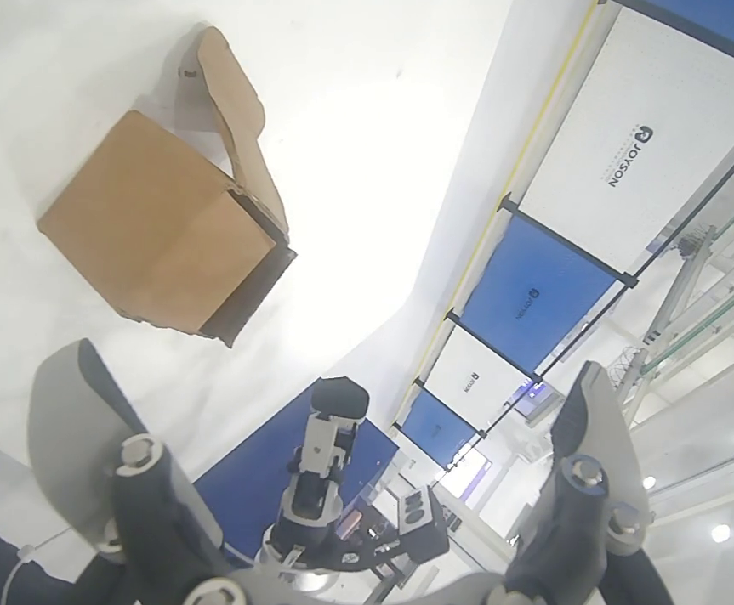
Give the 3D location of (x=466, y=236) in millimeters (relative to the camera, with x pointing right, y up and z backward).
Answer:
(811, 532, -3372)

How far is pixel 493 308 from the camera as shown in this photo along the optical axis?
13.079ft

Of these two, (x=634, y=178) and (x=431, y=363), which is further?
(x=431, y=363)

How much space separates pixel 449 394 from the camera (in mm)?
5053

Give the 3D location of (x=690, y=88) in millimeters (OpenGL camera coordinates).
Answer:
(1823, 1214, -2277)

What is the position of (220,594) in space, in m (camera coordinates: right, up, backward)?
(-0.022, -0.044, -0.056)

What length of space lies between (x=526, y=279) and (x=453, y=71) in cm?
340.6

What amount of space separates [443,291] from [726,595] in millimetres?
4981

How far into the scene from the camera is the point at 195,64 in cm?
23.9

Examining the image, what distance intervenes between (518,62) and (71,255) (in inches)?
98.24

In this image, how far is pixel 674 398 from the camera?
561.0 centimetres

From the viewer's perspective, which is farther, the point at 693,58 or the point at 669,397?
the point at 669,397

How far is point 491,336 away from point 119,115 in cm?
422.4

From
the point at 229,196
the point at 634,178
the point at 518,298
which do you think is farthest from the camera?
the point at 518,298

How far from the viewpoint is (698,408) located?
512.1 cm

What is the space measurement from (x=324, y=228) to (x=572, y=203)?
311.5cm

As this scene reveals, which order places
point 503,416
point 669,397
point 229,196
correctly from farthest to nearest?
point 669,397, point 503,416, point 229,196

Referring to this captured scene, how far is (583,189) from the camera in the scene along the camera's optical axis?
294.9 centimetres

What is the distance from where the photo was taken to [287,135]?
32.7cm

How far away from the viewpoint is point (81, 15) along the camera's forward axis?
18.4cm

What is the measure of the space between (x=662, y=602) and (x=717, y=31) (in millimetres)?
3117

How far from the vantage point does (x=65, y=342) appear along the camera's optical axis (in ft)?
0.899

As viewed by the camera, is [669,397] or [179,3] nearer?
[179,3]
